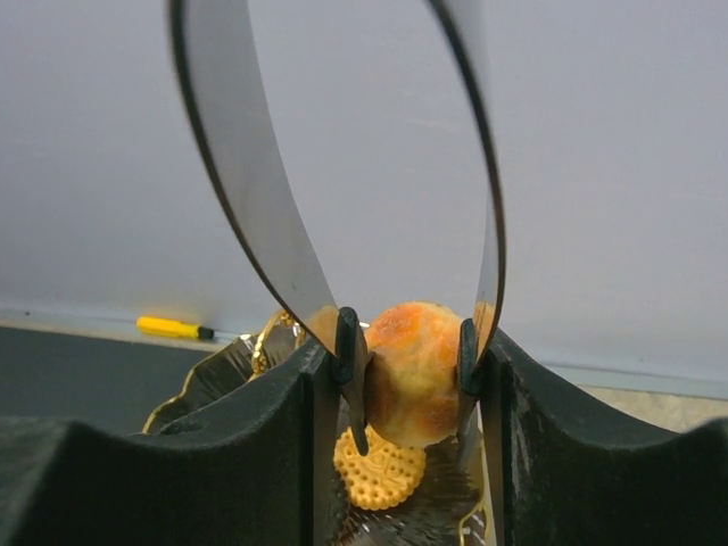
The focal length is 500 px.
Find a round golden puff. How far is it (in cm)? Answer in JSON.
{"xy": [411, 393], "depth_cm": 13.4}
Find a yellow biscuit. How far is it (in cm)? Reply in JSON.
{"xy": [380, 474], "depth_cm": 23.8}
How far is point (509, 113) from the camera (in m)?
0.369
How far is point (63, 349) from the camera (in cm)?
52.3
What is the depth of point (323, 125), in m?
0.395
